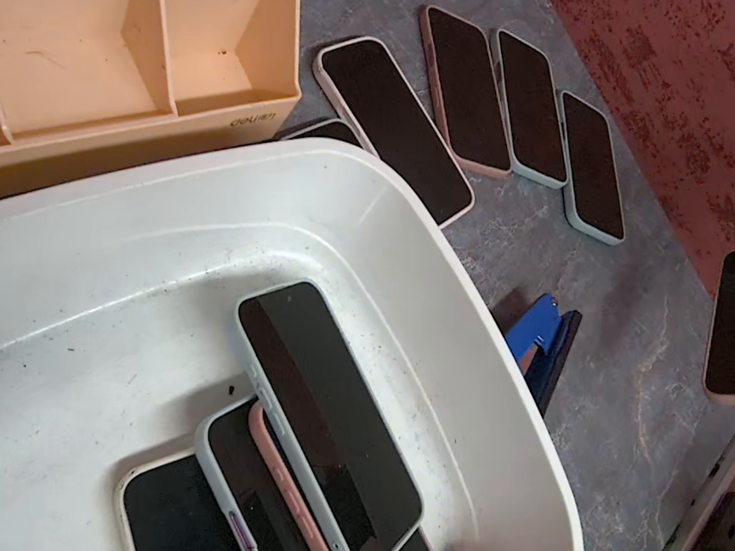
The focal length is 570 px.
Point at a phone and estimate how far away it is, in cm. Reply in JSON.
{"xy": [356, 71], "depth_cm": 43.7}
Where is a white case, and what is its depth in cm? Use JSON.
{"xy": [203, 445], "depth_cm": 27.1}
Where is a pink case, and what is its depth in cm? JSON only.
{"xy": [254, 417], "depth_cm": 28.9}
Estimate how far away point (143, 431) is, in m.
0.287
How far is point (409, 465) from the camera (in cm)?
36.2
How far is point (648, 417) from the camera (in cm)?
51.2
